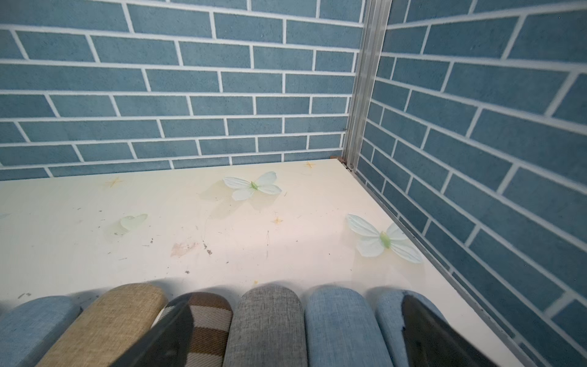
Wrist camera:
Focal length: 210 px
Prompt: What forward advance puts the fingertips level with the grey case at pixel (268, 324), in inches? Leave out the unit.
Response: 1.7

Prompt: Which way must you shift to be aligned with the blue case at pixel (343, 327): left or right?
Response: right

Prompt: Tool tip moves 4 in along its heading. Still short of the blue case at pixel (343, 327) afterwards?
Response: nope

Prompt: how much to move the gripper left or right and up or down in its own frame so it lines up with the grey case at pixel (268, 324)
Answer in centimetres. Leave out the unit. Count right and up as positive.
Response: -2.2, -8.3

